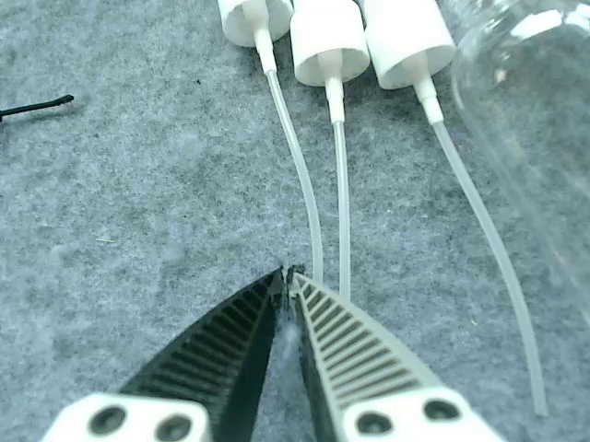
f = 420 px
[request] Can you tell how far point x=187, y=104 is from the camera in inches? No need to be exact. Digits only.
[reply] 6
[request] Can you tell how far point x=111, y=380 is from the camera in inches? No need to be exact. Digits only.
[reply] 6
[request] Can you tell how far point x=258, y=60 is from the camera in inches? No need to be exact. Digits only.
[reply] 6
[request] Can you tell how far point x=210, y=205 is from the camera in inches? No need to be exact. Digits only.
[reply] 6
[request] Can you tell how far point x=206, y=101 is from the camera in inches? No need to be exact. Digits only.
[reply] 6
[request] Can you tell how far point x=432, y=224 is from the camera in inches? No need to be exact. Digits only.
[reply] 5
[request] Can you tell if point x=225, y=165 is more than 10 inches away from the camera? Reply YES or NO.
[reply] NO.
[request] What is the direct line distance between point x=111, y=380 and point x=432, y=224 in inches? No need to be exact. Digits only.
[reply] 5
